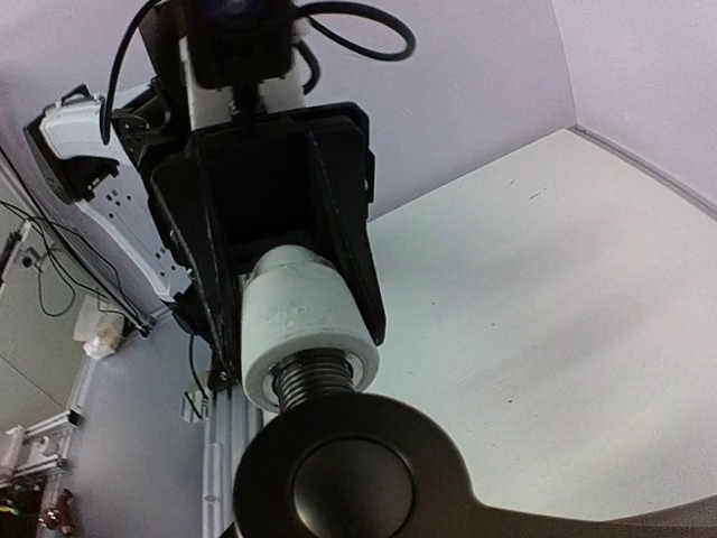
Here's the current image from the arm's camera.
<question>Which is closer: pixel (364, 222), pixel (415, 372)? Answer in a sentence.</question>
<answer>Pixel (364, 222) is the nearer one.</answer>
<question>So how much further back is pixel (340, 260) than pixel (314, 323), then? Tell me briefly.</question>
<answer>2.8 cm, approximately.</answer>
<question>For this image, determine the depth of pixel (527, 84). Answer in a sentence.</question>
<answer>It's 64.3 cm away.</answer>
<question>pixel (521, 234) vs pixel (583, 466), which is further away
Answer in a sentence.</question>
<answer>I think pixel (521, 234).</answer>
